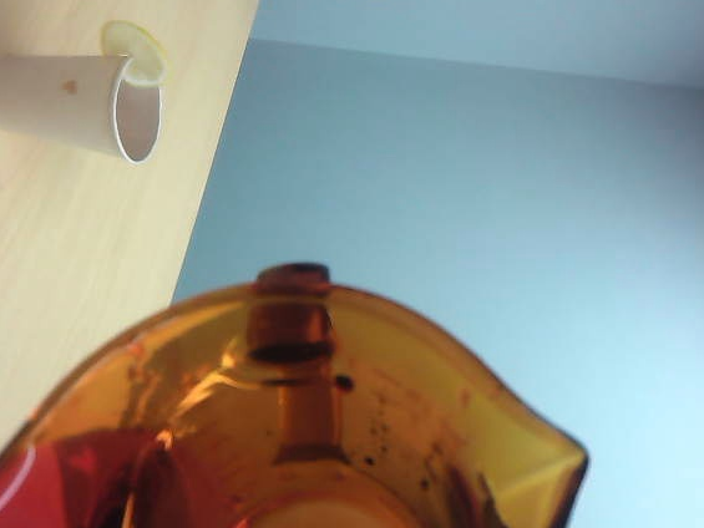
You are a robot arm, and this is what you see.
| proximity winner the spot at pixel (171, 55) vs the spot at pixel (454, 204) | The spot at pixel (171, 55). |
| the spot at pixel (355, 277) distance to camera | 1.93 metres. |
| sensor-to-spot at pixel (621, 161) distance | 2.22 metres. |
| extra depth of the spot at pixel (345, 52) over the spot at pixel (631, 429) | 0.75 metres. |
